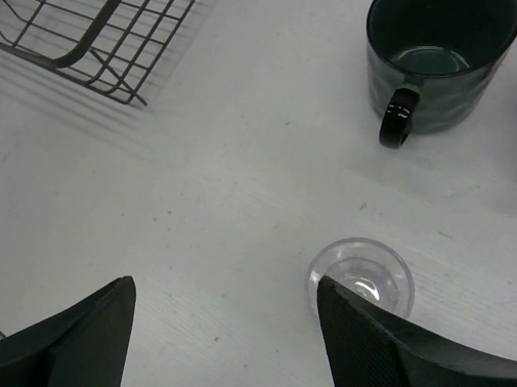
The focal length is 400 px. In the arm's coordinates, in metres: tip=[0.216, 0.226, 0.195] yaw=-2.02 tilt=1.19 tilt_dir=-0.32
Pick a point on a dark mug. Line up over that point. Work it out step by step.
Dark mug: pixel (440, 34)
Going straight down, the gripper lands at: (300, 317)
Gap right in the picture ≈ 0.125 m
Gap up in the picture ≈ 0.207 m
Picture right, in the arm's axes = (cos(yaw), sin(yaw)) = (cos(-2.02), sin(-2.02)) = (-0.434, -0.901)
Picture up, in the arm's axes = (-sin(yaw), cos(yaw)) = (0.901, -0.434)
Move = gap right × picture right + gap up × picture up = 0.125 × (-0.434, -0.901) + 0.207 × (0.901, -0.434) = (0.132, -0.202) m
Goal = tip + move = (0.216, 0.226) + (0.132, -0.202) = (0.348, 0.024) m
Length of the move = √(0.132² + (-0.202)²) = 0.241 m
Lined up before the move (within 0.02 m)? 0.241 ≥ 0.02, so no
